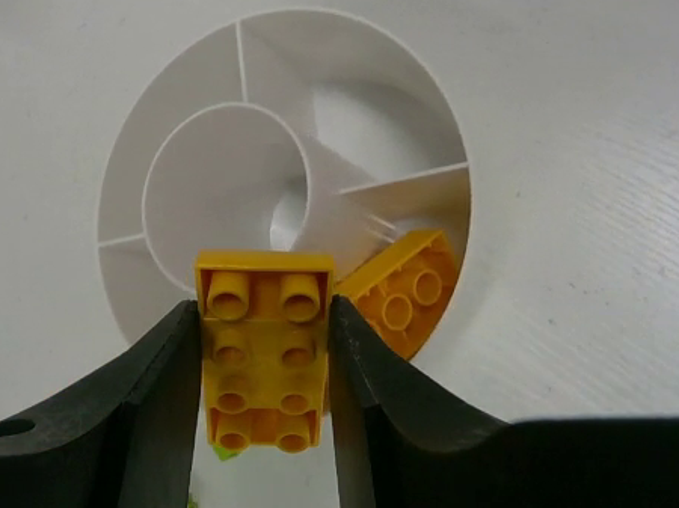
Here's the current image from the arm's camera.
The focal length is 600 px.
[request] closer one? the spot at column 307, row 39 / the spot at column 156, row 26
[reply] the spot at column 307, row 39
[request] Checking: how far is the spot at column 160, row 172 from my camera right now? Roughly is fine. Write numbers in words.
[reply] twenty centimetres
[request] quick check: the spot at column 649, row 202 or the spot at column 249, row 499 closer to cam?
[reply] the spot at column 649, row 202
[request] Now determine: the spot at column 296, row 416 or the spot at column 424, row 291, which is farther from the camera?
[reply] the spot at column 424, row 291
[request] How far is the spot at column 156, row 26 away from the spot at column 424, row 291? Roughly is fine. Write numbers in words.
[reply] twenty-five centimetres
